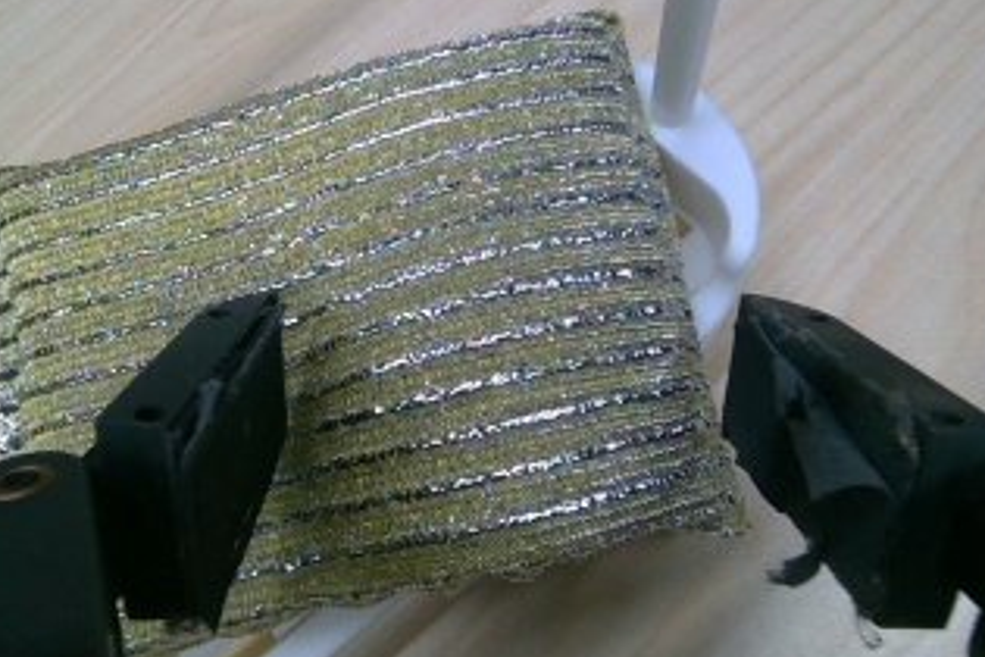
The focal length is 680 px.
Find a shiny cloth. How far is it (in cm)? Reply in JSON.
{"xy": [426, 189], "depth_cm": 11.2}
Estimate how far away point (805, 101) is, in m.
0.147
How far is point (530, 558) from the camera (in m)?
0.095
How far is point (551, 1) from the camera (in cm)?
16.8
